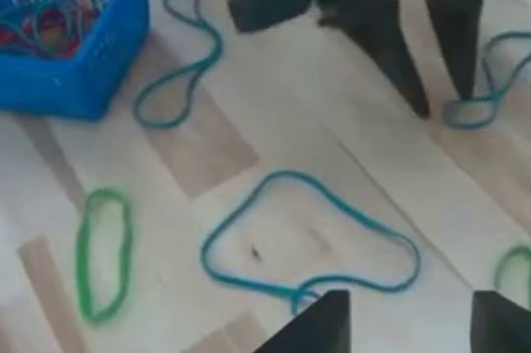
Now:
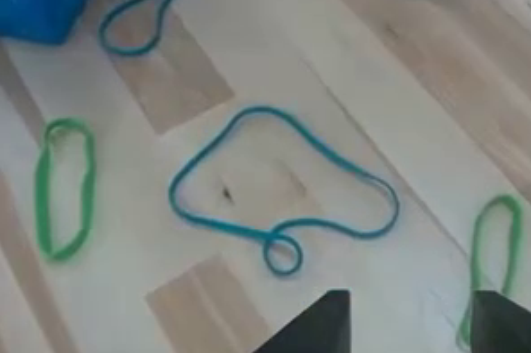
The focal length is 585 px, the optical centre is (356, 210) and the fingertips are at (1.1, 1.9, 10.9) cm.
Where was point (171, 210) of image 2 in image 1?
[203, 271]
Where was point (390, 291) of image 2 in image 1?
[412, 339]
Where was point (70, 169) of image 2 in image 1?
[109, 235]
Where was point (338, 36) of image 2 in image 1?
[354, 102]
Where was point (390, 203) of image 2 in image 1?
[412, 258]
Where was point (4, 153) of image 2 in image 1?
[47, 222]
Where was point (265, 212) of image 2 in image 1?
[293, 270]
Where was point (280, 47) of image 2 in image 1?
[302, 115]
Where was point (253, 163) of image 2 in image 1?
[281, 225]
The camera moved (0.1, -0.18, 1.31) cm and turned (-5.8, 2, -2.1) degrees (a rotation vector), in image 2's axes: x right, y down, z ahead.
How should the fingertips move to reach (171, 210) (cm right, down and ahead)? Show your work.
Match in image 1: (203, 271)
Lens distortion: small
Corrected for the turn = (203, 271) rotated by (5.8, -2, 2.1) degrees = (181, 206)
Disparity in x = 181 - 171 = 10 px
Pixels from centre = 181 - 356 = -175 px
Depth = (focal length * move right - pixels from centre * move ahead) / disparity = (585 * 0.1 - (-175) * 1.31) / 10 = (58.5 - (-229.25)) / 10 = 287.75 / 10 = 28.8 cm
Right of the camera = (x - centre x) * depth / focal length = (171 - 356) * 28.8 / 585 = -9.1 cm
Down from the camera = (y - centre y) * depth / focal length = (210 - 210) * 28.8 / 585 = 0.0 cm
From the fingertips = (right, down, depth) - fingertips = (-9.1, 0.0, 28.8) - (1.1, 1.9, 10.9) = (-10.2, -1.9, 17.9) cm
Would the fingertips close on that exact spot? no
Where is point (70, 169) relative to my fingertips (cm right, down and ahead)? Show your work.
Match in image 1: (109, 235)
Lens distortion: small
Corrected for the turn = (109, 235) rotated by (5.8, -2, 2.1) degrees = (84, 166)
Disparity in x = 84 - 70 = 14 px
Pixels from centre = 84 - 356 = -272 px
Depth = (focal length * move right - pixels from centre * move ahead) / disparity = (585 * 0.1 - (-272) * 1.31) / 14 = (58.5 - (-356.32)) / 14 = 414.82 / 14 = 29.6 cm
Right of the camera = (x - centre x) * depth / focal length = (70 - 356) * 29.6 / 585 = -14.5 cm
Down from the camera = (y - centre y) * depth / focal length = (169 - 210) * 29.6 / 585 = -2.1 cm
From the fingertips = (right, down, depth) - fingertips = (-14.5, -2.1, 29.6) - (1.1, 1.9, 10.9) = (-15.6, -4.0, 18.7) cm
Would the fingertips close on that exact spot? no
